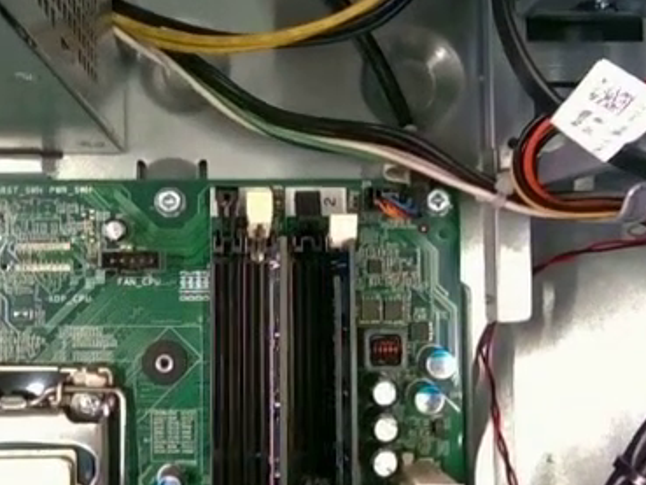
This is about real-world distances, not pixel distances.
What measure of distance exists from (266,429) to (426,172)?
0.255 ft

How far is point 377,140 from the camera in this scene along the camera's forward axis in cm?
18.9

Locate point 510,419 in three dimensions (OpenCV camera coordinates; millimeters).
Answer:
(54, 51, 208)

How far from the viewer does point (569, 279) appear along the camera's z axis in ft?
0.70

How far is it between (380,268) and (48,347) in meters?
0.09

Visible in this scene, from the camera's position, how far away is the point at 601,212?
0.573ft

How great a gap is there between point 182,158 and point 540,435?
0.432 ft

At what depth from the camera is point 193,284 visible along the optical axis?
0.608ft

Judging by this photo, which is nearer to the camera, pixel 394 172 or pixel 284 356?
pixel 284 356

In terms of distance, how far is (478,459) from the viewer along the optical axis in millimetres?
200

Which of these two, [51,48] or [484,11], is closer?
[51,48]

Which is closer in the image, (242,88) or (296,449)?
(296,449)

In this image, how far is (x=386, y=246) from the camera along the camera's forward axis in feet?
0.63

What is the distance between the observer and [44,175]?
185 millimetres

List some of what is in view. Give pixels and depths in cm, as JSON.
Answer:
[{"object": "green board", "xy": [28, 275], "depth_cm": 17.9}]

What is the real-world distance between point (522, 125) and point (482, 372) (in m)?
0.07

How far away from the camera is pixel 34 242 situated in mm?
180

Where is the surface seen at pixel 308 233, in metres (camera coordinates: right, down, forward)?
(-0.004, -0.002, 0.174)
